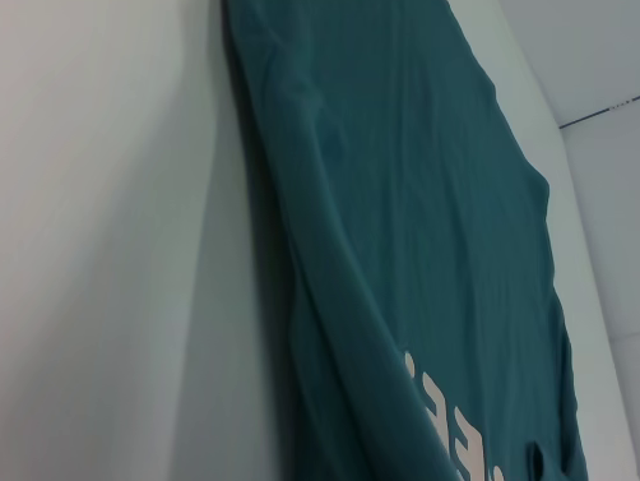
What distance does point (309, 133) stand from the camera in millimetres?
326

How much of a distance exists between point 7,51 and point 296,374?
14.8 centimetres

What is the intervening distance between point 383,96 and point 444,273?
11.9 cm

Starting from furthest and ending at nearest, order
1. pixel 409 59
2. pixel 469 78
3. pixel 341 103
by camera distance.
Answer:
1. pixel 469 78
2. pixel 409 59
3. pixel 341 103

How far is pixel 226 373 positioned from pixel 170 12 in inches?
5.47

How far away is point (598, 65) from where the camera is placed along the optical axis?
1176 mm

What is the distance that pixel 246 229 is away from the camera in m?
0.295

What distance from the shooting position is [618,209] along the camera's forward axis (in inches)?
45.84

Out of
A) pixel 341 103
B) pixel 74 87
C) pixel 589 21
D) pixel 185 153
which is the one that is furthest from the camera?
pixel 589 21

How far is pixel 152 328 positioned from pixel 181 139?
0.253 ft

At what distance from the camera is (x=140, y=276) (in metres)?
0.233

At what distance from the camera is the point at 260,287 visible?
291 mm

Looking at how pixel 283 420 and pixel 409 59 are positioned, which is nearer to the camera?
pixel 283 420

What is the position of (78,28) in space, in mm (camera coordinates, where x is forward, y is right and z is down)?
(244, -75, -65)

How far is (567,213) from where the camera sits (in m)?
1.078

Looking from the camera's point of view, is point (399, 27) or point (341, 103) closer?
point (341, 103)

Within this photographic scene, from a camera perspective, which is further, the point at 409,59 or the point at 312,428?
the point at 409,59

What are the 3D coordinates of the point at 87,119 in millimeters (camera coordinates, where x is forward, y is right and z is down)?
(234, -69, -36)

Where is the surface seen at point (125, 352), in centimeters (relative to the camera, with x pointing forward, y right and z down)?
(21.7, -5.4, 3.1)

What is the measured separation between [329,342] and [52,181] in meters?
0.117

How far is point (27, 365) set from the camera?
0.185m

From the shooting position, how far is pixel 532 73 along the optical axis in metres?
1.186

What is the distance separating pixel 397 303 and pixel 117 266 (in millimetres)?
205
